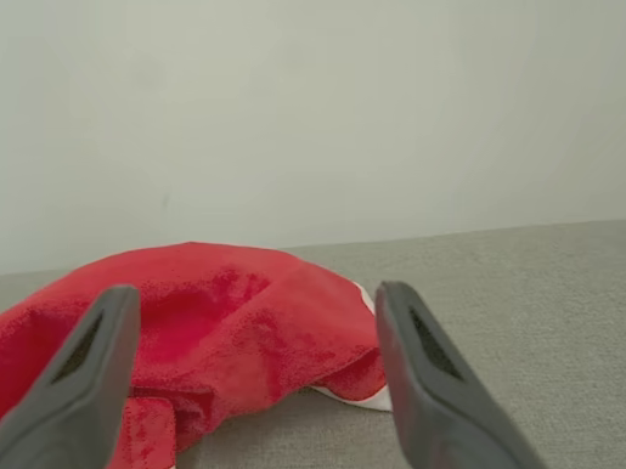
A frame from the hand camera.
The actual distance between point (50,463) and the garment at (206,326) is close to 17.3 cm.
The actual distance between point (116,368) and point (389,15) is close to 55.6 cm.
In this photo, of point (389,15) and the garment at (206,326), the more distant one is point (389,15).
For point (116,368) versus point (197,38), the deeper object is point (197,38).
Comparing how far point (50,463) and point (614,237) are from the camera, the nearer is point (50,463).
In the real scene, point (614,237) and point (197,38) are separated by 41.3 cm, point to point.
